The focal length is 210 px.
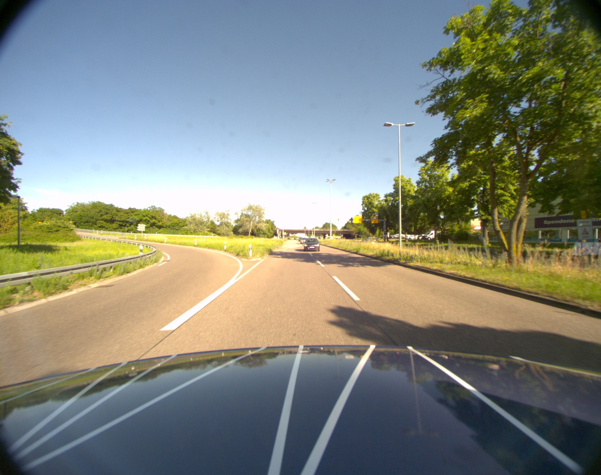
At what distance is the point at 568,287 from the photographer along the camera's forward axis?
4646mm

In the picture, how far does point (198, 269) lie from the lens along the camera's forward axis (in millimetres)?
12151

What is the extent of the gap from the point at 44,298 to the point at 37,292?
244 mm

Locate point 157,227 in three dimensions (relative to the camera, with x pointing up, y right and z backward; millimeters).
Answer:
(4004, -48281, -70669)

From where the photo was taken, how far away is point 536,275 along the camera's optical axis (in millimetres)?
6776

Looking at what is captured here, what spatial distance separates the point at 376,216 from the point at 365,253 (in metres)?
45.2

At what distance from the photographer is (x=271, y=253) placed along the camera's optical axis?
67.6 ft

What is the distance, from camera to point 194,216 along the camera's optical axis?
77.6 meters

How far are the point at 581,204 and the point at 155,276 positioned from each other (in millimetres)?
31458

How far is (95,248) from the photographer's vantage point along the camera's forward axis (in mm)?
23228

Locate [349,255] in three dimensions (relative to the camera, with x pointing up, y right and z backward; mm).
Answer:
(-1339, 4078, -17862)

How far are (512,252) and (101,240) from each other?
4983 cm

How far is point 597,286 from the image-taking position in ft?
17.7

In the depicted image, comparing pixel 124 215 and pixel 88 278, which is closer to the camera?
pixel 88 278

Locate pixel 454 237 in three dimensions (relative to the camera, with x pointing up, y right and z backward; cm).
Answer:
(54, 3601, -4964)

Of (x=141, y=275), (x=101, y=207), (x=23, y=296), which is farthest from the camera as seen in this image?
(x=101, y=207)

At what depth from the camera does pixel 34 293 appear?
19.7ft

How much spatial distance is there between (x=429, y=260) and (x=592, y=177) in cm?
2169

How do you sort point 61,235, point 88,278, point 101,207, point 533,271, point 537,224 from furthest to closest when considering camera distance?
1. point 101,207
2. point 61,235
3. point 537,224
4. point 88,278
5. point 533,271

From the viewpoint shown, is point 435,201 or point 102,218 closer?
point 435,201

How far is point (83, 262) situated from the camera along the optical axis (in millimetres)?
11292

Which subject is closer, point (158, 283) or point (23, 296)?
point (23, 296)

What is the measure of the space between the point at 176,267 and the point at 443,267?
14.5m
